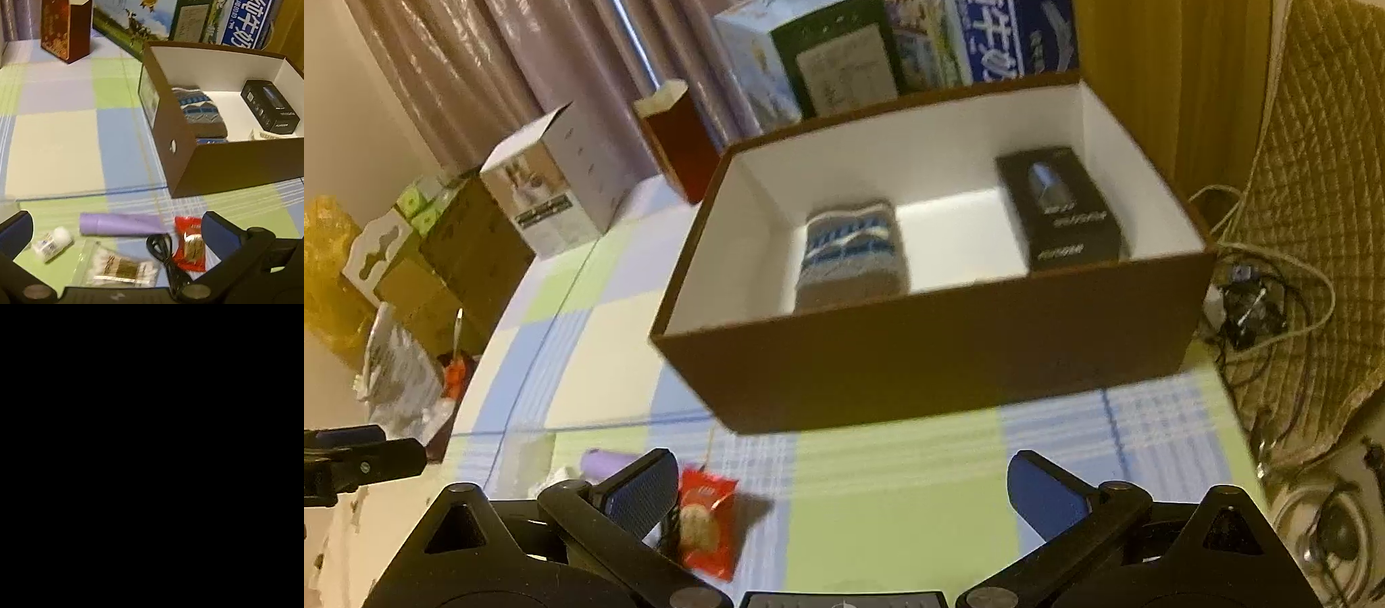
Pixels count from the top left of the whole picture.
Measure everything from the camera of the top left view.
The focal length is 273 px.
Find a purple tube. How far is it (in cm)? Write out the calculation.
Location: (121, 224)
Endpoints: (78, 224), (165, 226)
Size in pixels = sqrt((165 - 78)^2 + (226 - 224)^2) = 87 px
Actual size: about 11.3 cm
Depth = focal length * actual size / size in pixels = 273 * 11.3 / 87 = 35.5 cm
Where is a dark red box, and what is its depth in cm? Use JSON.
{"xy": [65, 22], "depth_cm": 50.4}
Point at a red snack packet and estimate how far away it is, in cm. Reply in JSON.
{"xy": [191, 247], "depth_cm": 31.3}
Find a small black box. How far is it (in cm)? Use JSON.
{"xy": [269, 106], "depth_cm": 48.7}
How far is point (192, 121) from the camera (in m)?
0.459
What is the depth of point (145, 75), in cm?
46.6
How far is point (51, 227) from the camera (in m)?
0.343
